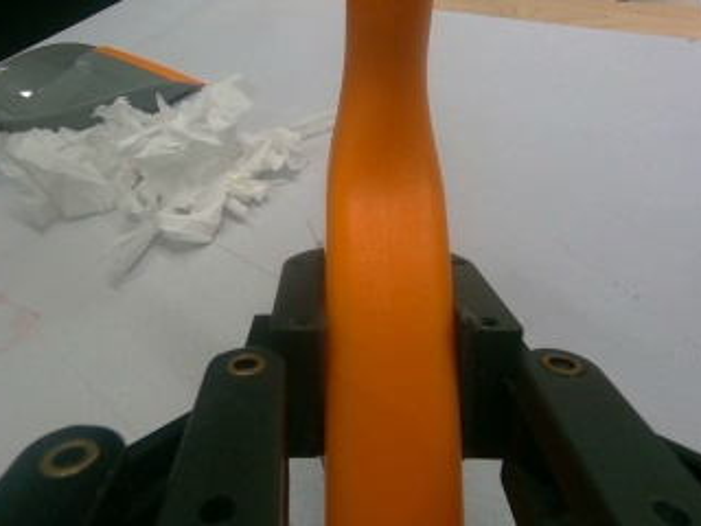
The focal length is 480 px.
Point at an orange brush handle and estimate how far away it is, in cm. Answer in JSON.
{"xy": [393, 384], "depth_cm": 7.7}
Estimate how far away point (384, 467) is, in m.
0.07
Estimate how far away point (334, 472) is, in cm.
7.5
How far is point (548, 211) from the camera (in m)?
0.23
